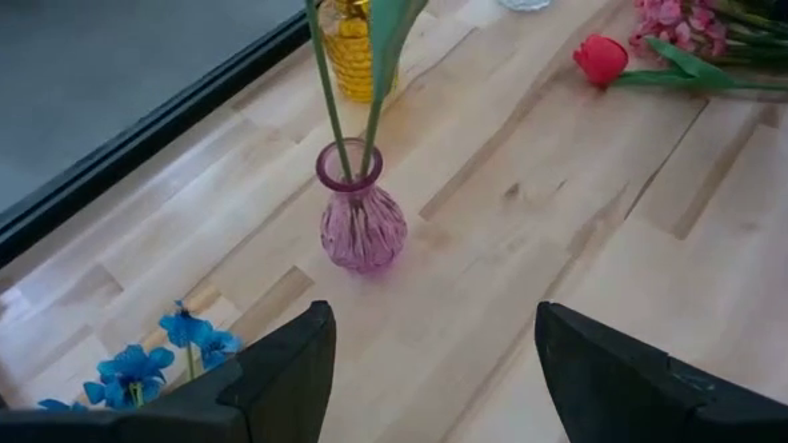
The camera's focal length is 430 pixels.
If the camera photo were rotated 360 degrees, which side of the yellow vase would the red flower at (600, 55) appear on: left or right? right
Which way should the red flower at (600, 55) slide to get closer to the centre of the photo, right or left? left
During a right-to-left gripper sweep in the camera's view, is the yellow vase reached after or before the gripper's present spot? after
